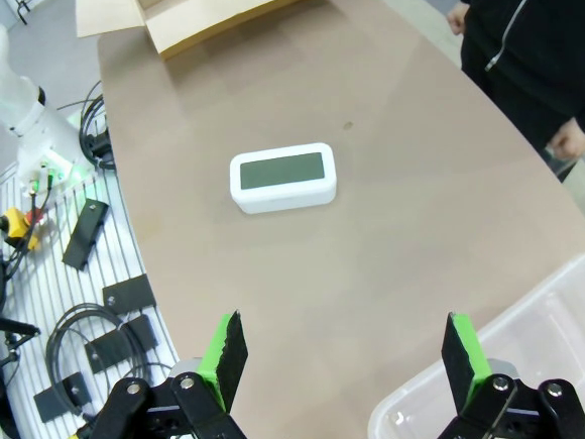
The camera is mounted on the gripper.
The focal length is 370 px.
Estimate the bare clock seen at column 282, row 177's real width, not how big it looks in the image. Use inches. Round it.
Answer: around 3 in
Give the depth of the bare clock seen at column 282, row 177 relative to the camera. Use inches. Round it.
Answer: around 16 in
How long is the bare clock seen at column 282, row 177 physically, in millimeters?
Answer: around 124 mm
